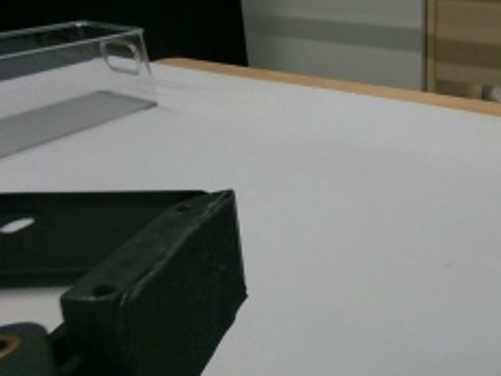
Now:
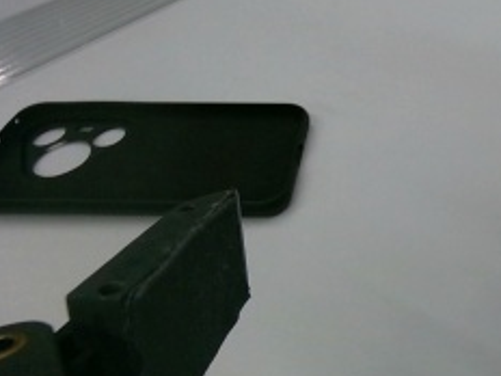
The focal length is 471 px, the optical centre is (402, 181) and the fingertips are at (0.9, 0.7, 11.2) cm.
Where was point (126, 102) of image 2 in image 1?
[43, 193]
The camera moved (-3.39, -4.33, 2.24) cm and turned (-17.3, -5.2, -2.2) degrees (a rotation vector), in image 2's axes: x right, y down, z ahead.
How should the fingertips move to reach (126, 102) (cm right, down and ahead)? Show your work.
Same point in image 1: (43, 193)
Lens distortion: small
Without the rotation = (43, 193) rotated by (17.3, 5.2, 2.2) degrees = (96, 38)
Disparity in y = 38 - 102 = -64 px
Pixels from centre = 38 - 181 = -143 px
Depth = (focal length * move down - pixels from centre * move ahead) / disparity = (471 * (-4.33) - (-143) * 2.24) / (-64) = (-2039.43 - (-320.32)) / (-64) = -1719.11 / (-64) = 26.9 cm
Right of the camera = (x - centre x) * depth / focal length = (126 - 402) * 26.9 / 471 = -15.8 cm
Down from the camera = (y - centre y) * depth / focal length = (102 - 181) * 26.9 / 471 = -4.5 cm
From the fingertips = (right, down, depth) - fingertips = (-15.8, -4.5, 26.9) - (0.9, 0.7, 11.2) = (-16.7, -5.2, 15.7) cm
Between the fingers? no
